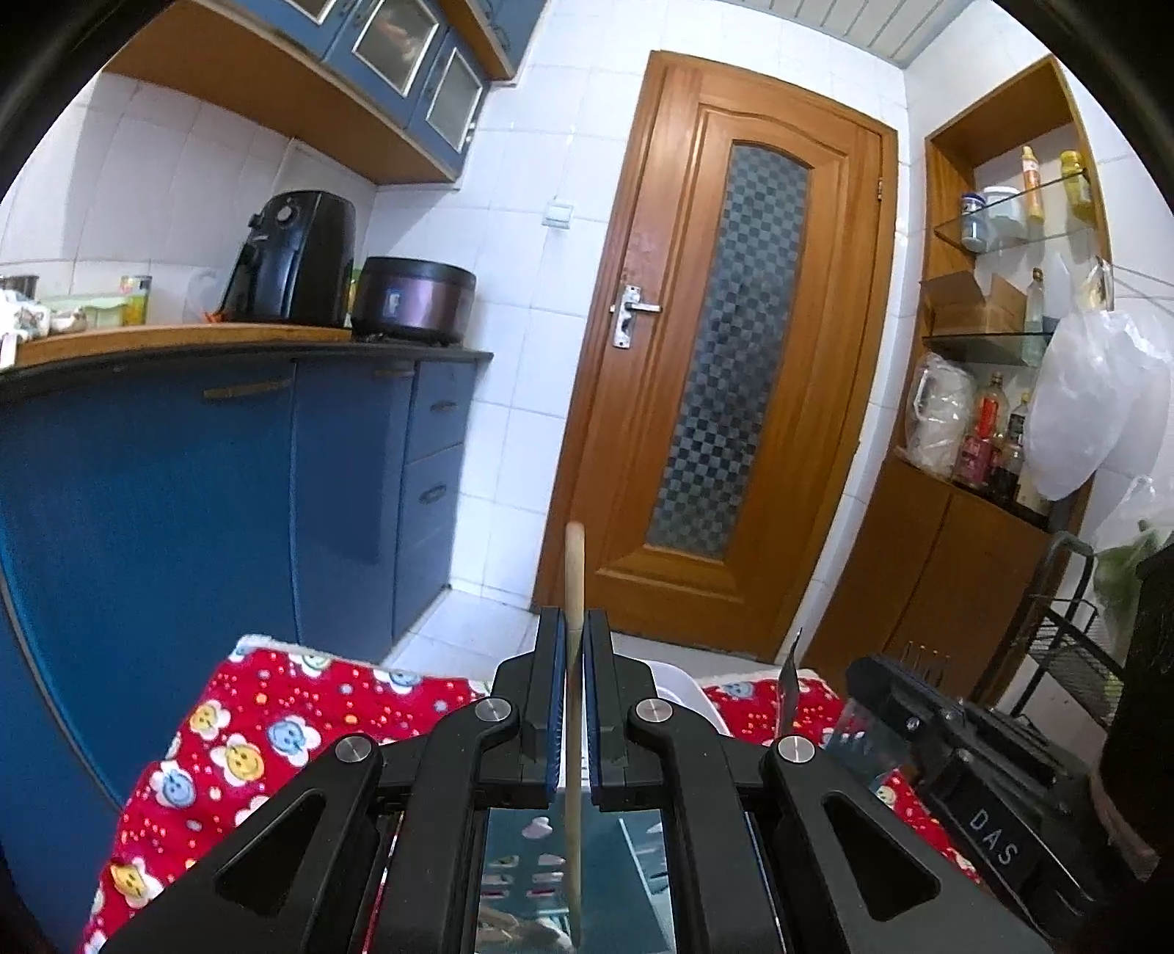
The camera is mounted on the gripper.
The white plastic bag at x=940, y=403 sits 0.862 meters from the camera.
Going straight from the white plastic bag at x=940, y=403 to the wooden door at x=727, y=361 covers 0.612 meters.
